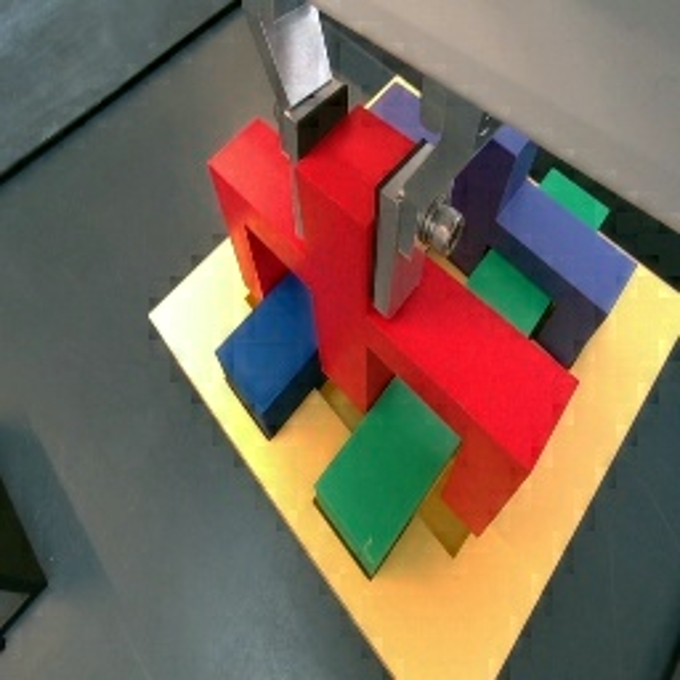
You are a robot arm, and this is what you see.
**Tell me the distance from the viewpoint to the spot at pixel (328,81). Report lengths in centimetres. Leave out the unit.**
13

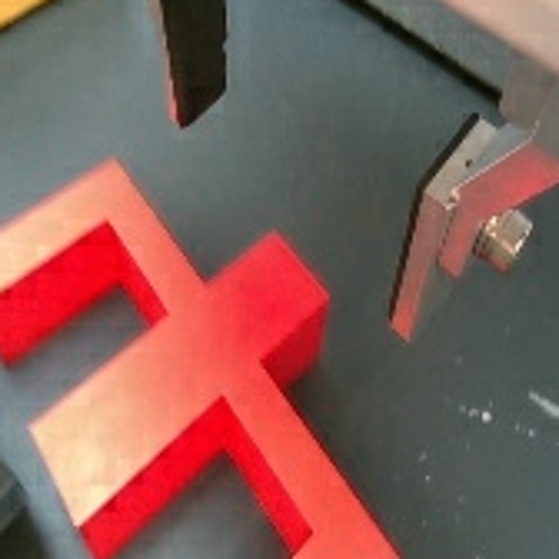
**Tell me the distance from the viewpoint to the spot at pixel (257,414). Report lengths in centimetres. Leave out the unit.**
16

